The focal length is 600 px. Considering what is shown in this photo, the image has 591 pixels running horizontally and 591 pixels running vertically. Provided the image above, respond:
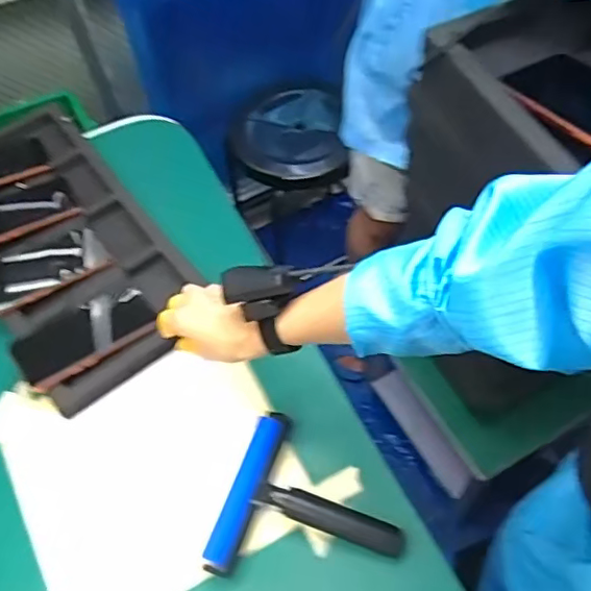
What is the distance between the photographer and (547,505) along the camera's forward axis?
22.51 inches

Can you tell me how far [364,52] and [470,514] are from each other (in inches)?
37.88

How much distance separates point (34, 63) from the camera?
3.517 feet

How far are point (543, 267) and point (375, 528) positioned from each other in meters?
0.385

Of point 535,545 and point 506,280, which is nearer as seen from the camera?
point 506,280

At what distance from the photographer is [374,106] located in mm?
805

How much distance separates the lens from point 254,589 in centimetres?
57.3

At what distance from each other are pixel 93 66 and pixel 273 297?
0.804 meters

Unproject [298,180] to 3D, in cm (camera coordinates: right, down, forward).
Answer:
(0.7, -22.7, 117.6)

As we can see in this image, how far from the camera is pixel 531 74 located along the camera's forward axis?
53.0cm

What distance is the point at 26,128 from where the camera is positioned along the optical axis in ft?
2.870

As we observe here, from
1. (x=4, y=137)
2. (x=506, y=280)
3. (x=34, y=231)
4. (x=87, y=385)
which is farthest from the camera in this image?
(x=4, y=137)

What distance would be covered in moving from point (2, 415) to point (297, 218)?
1010 mm

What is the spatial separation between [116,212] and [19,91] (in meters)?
0.509

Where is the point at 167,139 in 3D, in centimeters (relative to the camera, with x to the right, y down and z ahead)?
(-18.3, -22.3, 85.5)

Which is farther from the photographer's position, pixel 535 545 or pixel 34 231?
pixel 34 231

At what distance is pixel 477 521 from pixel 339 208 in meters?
0.841

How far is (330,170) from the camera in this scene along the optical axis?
3.839ft

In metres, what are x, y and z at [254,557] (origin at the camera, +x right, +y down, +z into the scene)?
(-0.040, 0.257, 0.586)

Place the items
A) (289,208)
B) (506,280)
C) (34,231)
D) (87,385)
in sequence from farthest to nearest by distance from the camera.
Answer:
1. (289,208)
2. (34,231)
3. (87,385)
4. (506,280)

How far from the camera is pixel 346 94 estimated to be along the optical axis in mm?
798

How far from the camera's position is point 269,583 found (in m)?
0.575
